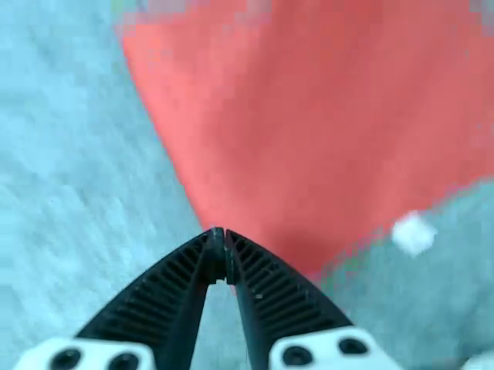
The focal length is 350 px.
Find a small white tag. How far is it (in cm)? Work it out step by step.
Position in the image: (412, 234)
Opposite edges: (398, 220), (427, 248)
Span in pixels = √((427 - 398)² + (248 - 220)²) = 40 px
Real span ≈ 2.5 cm
Distance from the camera = focal length · real span / span in pixels = 350 · 2.5 / 40 = 21.9 cm
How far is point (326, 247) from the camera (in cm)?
20.9
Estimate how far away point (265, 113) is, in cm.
20.3
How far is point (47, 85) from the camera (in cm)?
19.5
